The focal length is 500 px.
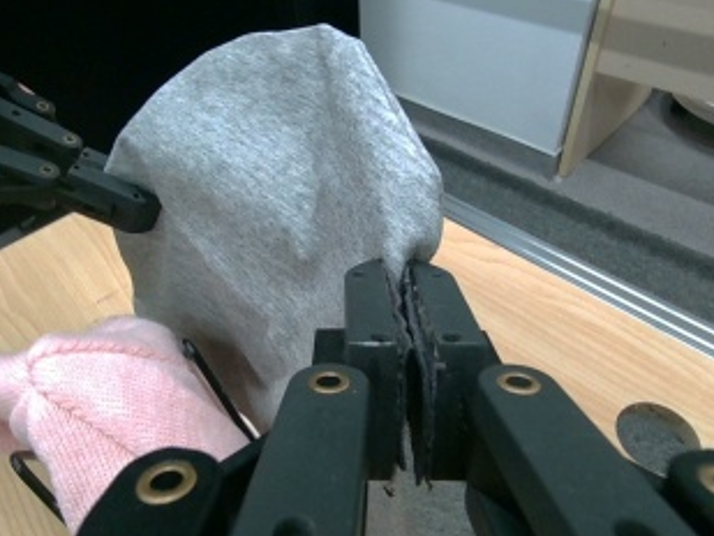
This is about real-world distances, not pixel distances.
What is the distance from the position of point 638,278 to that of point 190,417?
1.24m

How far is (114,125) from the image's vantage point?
1428 mm

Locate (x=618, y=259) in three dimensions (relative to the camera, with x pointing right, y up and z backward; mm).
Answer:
(634, 20, -1221)

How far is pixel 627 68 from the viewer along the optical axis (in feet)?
3.89

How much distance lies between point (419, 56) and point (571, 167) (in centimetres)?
57.4

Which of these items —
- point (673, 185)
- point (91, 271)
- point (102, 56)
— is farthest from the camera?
point (673, 185)

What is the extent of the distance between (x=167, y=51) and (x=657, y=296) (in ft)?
4.69

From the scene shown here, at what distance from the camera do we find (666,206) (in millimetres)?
1340

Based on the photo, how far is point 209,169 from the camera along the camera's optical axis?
186 mm

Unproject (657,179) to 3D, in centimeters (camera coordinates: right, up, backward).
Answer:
(85.1, 25.2, -142.5)

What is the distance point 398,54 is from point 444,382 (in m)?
1.69

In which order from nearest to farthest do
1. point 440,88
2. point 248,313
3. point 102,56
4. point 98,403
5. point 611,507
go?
point 611,507 < point 98,403 < point 248,313 < point 102,56 < point 440,88

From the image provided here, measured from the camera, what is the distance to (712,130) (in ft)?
5.13

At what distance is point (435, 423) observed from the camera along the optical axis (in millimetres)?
80

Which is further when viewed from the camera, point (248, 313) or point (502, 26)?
point (502, 26)

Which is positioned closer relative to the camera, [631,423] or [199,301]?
[199,301]

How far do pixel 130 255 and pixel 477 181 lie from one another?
4.422 feet

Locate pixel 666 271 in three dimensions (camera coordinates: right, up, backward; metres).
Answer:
(0.730, -0.008, -1.185)

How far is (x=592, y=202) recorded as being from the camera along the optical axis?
1376mm

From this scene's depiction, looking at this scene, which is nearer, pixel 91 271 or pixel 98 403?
pixel 98 403

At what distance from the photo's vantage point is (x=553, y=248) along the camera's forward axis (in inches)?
49.93

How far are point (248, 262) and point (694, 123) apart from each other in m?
1.85

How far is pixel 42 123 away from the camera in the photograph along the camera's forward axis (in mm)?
225
